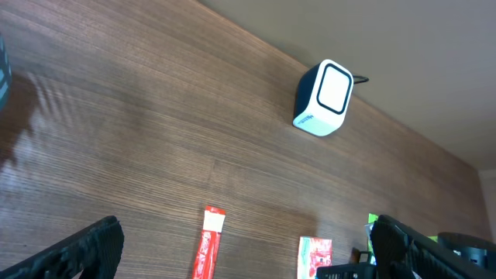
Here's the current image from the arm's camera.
To reach the red packet at x=204, y=266, the hand has to go left.
In the eye-in-hand camera, the up/down gap between the gripper's aim and the red packet at x=204, y=266 is 23 cm down.
In the gripper's forward direction, the gap from the tips to the red packet at x=204, y=266 measures 16 cm.
